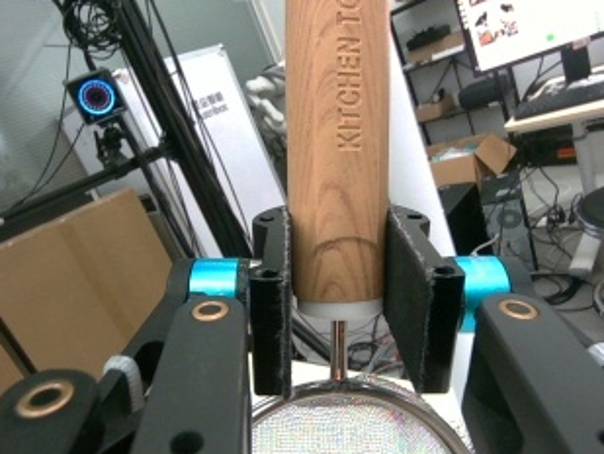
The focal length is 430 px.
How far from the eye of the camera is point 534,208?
2.11 m

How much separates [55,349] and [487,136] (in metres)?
2.50

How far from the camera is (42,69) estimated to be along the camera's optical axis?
258.0 centimetres

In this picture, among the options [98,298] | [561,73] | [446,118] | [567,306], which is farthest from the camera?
[446,118]

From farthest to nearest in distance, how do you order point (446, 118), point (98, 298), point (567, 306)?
1. point (446, 118)
2. point (98, 298)
3. point (567, 306)

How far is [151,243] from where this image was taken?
2140 mm

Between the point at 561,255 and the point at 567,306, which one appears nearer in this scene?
the point at 567,306

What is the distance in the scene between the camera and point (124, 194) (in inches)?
82.18

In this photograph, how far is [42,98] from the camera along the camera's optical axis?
2575 mm

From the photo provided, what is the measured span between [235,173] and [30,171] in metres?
1.27

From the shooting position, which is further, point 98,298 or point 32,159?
point 32,159

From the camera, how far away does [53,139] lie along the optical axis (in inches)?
102.98

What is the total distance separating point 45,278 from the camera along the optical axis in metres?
1.78

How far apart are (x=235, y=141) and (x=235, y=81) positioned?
0.37 metres

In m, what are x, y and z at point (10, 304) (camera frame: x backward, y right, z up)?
(-1.674, -1.173, -0.311)

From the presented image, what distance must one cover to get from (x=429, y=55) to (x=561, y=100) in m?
2.00

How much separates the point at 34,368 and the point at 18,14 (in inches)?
83.12

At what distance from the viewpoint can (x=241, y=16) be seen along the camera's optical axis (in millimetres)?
3071

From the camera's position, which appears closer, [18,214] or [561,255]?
[18,214]

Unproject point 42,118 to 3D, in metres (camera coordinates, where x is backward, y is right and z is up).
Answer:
(-2.574, -1.606, 0.671)

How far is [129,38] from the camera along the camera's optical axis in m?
1.26

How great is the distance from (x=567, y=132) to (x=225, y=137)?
1942mm

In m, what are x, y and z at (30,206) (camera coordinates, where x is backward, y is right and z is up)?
(-1.119, -0.730, 0.055)
